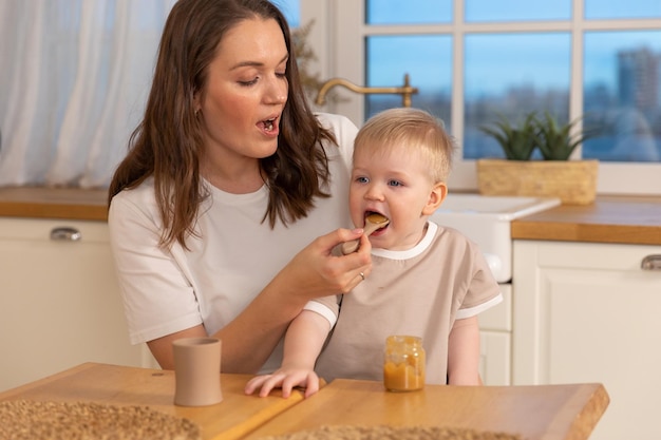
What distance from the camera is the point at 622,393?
7.71 ft

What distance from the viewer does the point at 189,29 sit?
5.88 ft

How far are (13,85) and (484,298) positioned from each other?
2120mm

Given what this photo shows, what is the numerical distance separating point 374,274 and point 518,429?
595mm

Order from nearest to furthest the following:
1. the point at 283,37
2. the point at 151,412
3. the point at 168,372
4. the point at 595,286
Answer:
1. the point at 151,412
2. the point at 168,372
3. the point at 283,37
4. the point at 595,286

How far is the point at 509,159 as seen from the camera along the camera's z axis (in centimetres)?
291

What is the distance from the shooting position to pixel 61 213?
2.72 m

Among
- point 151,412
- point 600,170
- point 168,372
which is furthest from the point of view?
point 600,170

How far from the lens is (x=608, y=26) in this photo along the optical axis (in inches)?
118

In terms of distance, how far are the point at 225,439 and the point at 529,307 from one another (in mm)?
1362

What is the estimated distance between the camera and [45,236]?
2764 mm

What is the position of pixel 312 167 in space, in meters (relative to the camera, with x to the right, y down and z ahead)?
(-0.03, -0.10, 1.89)

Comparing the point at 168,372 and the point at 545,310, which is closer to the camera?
the point at 168,372

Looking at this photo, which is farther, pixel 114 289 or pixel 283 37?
pixel 114 289

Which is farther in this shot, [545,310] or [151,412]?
[545,310]

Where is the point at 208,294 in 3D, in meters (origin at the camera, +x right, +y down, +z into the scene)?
(-0.22, 0.14, 1.85)

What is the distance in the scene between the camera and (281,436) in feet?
3.79

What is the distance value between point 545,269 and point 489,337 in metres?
0.21

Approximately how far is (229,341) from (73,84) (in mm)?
1739

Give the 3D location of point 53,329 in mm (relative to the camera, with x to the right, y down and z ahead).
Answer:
(-766, 303, 2799)

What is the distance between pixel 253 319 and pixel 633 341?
1019 mm

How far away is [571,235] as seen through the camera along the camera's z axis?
2.32m

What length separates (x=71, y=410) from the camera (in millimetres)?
1260
